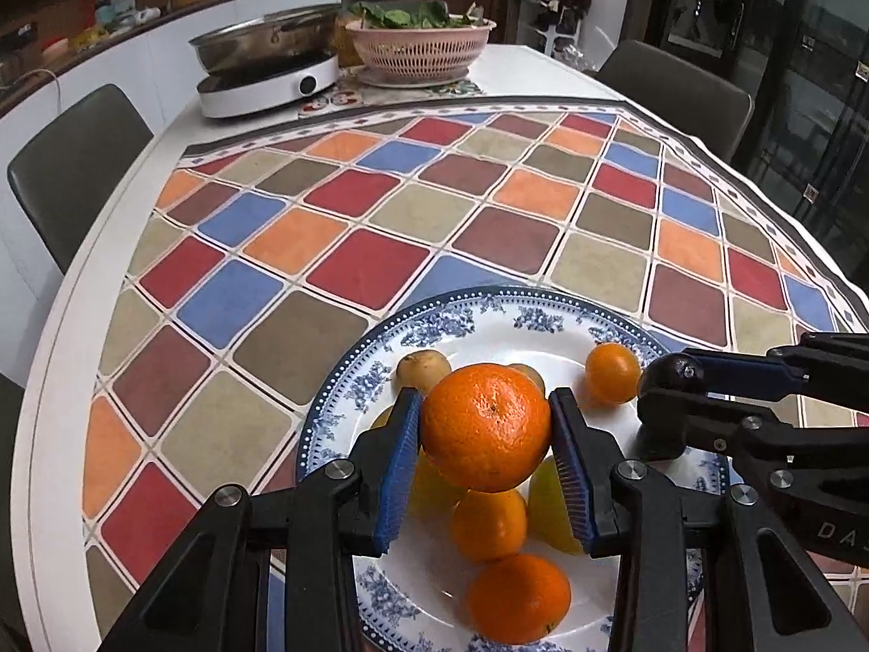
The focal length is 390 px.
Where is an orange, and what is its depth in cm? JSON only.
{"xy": [484, 421], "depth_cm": 9.8}
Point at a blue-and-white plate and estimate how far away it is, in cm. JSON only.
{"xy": [411, 593], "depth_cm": 12.5}
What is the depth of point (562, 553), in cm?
14.5
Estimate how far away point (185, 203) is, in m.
0.307
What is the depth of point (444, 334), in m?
0.218
